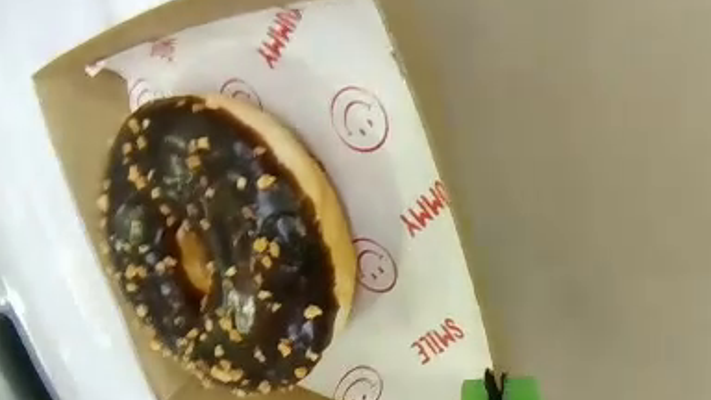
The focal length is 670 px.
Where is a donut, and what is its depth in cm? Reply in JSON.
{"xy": [224, 245], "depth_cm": 16.2}
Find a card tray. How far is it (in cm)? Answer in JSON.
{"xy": [410, 143], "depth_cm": 15.9}
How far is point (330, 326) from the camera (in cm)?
16.8
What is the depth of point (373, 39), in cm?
15.1
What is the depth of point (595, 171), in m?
0.373
